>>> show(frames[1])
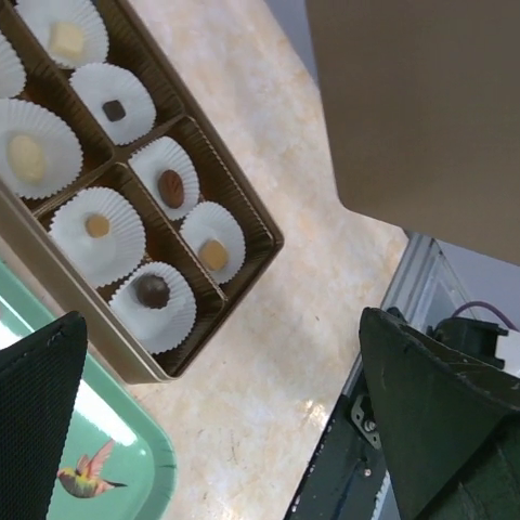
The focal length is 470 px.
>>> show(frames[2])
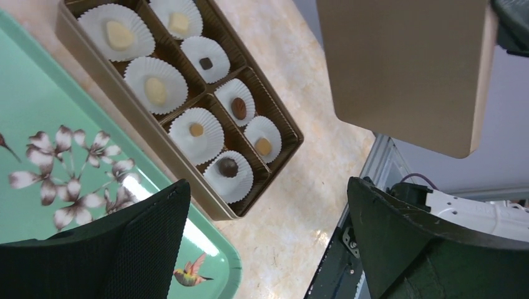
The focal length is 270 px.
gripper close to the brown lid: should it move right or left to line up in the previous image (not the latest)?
right

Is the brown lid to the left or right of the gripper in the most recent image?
right

